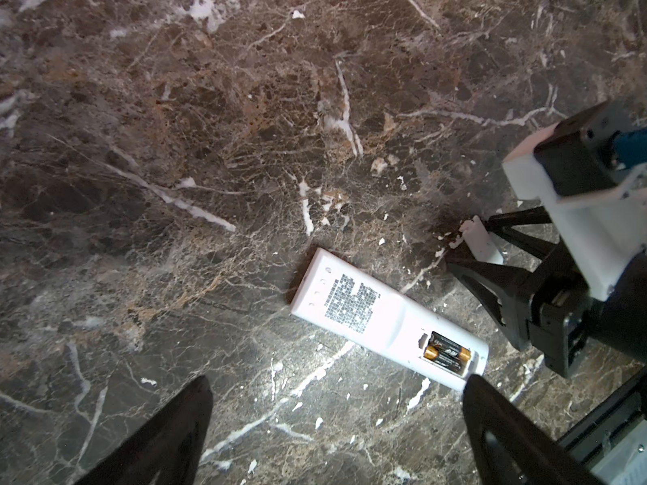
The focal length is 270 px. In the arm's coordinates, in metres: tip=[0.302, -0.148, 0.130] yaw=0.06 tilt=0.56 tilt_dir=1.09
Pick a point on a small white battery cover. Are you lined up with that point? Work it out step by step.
Small white battery cover: at (480, 243)
Where the gripper would land: (284, 308)
Error right in the image ≈ 0.189 m
Error up in the image ≈ 0.043 m
Image right, in the arm's axes = (cos(yaw), sin(yaw)) = (cos(0.06), sin(0.06)) = (0.998, 0.060)
Image up, in the arm's axes = (-sin(yaw), cos(yaw)) = (-0.060, 0.998)
Move = error right × image right + error up × image up = 0.189 × (0.998, 0.060) + 0.043 × (-0.060, 0.998) = (0.186, 0.054) m
Goal = tip + move = (0.302, -0.148) + (0.186, 0.054) = (0.488, -0.094) m
Length of the move = √(0.186² + 0.054²) = 0.194 m
Lined up (within 0.02 m)? 0.194 ≥ 0.02, so no
